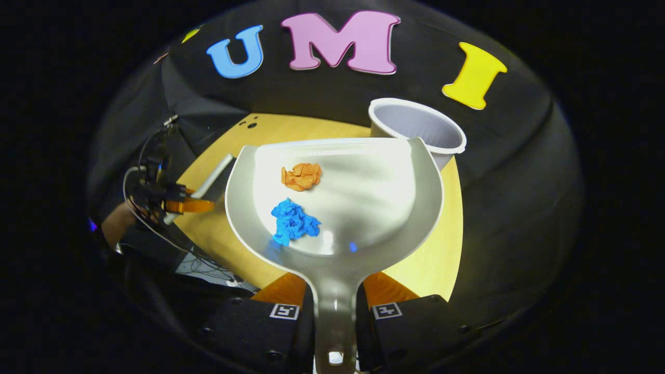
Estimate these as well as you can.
Does a 2.1 cm opening suffice to grasp the orange paper wad at (x=301, y=176) across its width? Format: JSON
Answer: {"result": false}
Estimate the distance that separates the blue paper wad at (x=293, y=222) and the dustpan at (x=363, y=208). (in cm) Format: JSON
Answer: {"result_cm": 7.2}
